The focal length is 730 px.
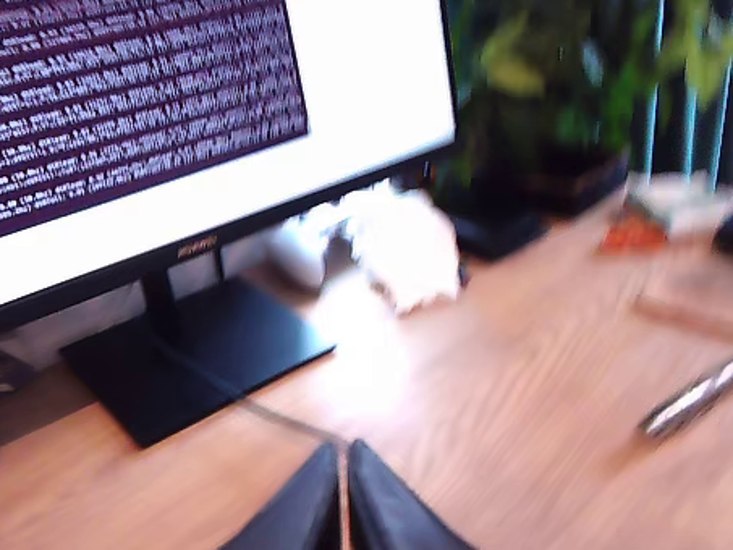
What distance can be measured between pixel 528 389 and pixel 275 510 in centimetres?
46.1

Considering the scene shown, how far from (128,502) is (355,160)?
1.054ft

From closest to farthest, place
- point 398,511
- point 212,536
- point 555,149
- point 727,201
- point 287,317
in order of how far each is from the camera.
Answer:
point 398,511, point 212,536, point 287,317, point 727,201, point 555,149

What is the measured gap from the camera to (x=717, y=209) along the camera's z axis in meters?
0.740

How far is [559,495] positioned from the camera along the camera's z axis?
44.3 cm

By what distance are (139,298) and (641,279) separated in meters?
0.463

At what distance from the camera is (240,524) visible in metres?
0.442

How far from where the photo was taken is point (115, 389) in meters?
0.578

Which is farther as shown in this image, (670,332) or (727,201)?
(727,201)

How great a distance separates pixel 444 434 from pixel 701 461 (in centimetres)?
15.8

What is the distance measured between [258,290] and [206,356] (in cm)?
11.8

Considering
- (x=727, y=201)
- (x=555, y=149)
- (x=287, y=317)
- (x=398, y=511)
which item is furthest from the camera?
(x=555, y=149)

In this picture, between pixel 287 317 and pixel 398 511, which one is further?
pixel 287 317

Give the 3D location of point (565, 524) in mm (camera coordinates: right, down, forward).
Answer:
(114, 144, 422)

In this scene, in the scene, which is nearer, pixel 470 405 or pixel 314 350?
pixel 470 405

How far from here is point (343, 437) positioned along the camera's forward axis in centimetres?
50.8

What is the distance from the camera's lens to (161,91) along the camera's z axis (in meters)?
0.500

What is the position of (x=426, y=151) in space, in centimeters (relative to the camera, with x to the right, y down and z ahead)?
(5.3, -11.0, 66.3)

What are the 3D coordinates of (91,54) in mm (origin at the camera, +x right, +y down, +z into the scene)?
(-176, -141, 467)

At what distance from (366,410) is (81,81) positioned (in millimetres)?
296

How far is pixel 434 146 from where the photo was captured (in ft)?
2.189

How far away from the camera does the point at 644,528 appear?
415mm

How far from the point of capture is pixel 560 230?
77.7 centimetres
